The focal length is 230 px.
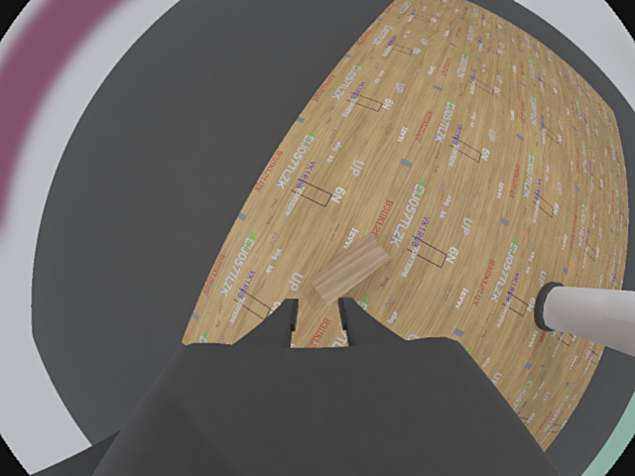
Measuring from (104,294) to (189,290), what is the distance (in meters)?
1.046

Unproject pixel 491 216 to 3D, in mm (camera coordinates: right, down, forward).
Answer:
(280, -34, 299)

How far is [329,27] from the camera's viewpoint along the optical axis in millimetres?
1305

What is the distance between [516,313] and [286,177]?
449 mm

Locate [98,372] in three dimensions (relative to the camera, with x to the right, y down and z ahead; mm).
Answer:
(-2149, 1321, 1264)

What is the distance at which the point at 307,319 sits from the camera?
1.061 feet

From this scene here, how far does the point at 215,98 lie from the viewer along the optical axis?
1343 mm

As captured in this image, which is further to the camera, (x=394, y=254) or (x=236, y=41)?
(x=236, y=41)

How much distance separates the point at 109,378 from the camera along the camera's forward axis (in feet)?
4.044

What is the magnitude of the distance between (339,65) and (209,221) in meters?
1.092

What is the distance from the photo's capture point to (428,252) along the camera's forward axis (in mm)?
310

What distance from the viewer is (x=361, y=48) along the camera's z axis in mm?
373

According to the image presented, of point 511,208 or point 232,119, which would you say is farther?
point 232,119

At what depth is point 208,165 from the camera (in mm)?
1264

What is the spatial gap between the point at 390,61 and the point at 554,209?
1.435ft

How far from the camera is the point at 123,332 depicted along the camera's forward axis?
1241 mm
